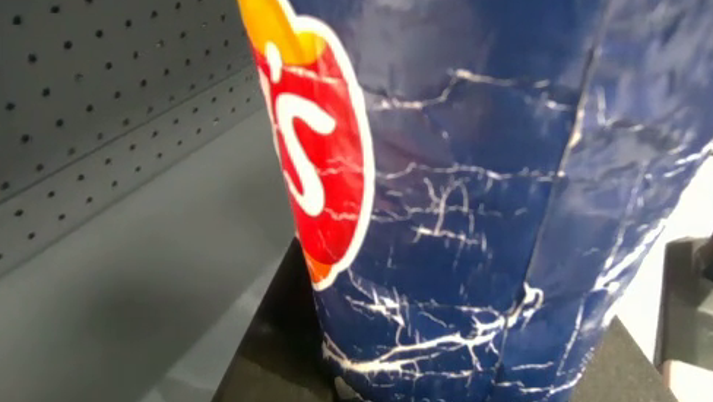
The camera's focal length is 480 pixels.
Nearer to camera: the point at (395,395), or the point at (107,84)? Reply in plain English.
=> Comparing how far the point at (395,395) and the point at (107,84) are from the camera, the nearer is the point at (395,395).
Tell me which of the point at (703,282) and the point at (159,25) is more distant from the lens. Reply in plain English.
=> Ranking the point at (703,282) and the point at (159,25) by depth, the farther comes out as the point at (703,282).
Of the two, the point at (196,391) and the point at (186,46), which one is farther back? Reply in plain English.
=> Of the point at (196,391) and the point at (186,46), the more remote from the camera is the point at (186,46).
I'd like the distance from the camera to the point at (138,366). Report lengths in cm. Reply in plain English.
=> The point at (138,366) is at a depth of 30.9 cm.
how far the point at (107,84) from the point at (395,395)
Report lengths in cm. Reply in plain English.
=> The real-world distance between the point at (107,84) and the point at (395,395) is approximately 37.2 cm.
